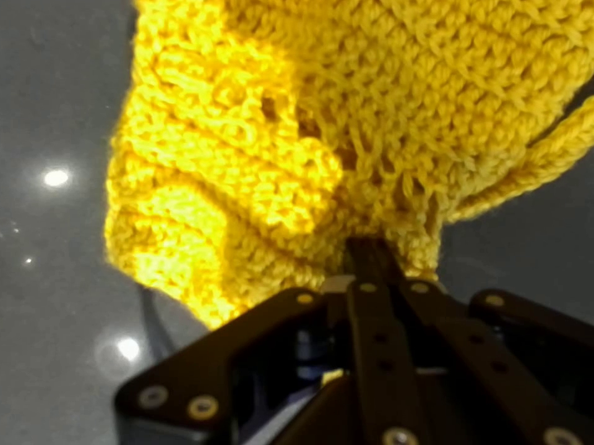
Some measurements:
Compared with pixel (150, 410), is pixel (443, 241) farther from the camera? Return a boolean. True
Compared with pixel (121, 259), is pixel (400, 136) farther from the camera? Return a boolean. False
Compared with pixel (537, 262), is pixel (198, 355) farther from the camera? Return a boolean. False
